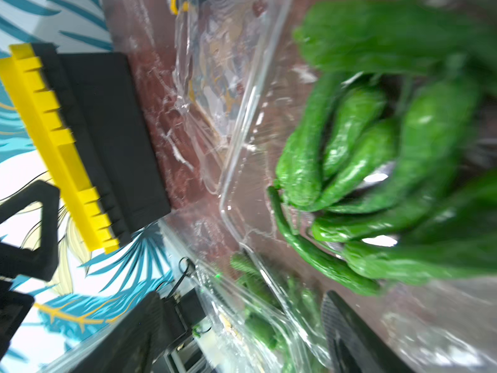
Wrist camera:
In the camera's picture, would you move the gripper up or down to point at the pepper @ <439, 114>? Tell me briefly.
Up, in the image.
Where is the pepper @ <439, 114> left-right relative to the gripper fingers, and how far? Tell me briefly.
2.7 in to the right, more or less.
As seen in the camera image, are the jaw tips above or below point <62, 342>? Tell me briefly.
In the camera image, the jaw tips are above point <62, 342>.
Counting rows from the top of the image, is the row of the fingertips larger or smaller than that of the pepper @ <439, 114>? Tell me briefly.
The row number is larger for the fingertips.
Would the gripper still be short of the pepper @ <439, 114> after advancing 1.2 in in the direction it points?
nope
